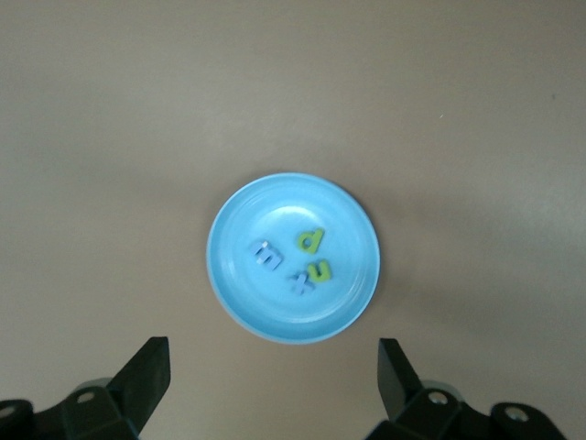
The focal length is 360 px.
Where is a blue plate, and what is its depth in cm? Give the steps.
Pixel: (294, 256)
Edges: (207, 258), (379, 258)
Apparent size = 379 − 207 = 172 px
True size ≈ 19.8 cm
Depth = focal length × true size / apparent size = 360 × 19.8 / 172 = 41.4 cm
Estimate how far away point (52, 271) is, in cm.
48.4
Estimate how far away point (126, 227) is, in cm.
45.6
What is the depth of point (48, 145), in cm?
45.4
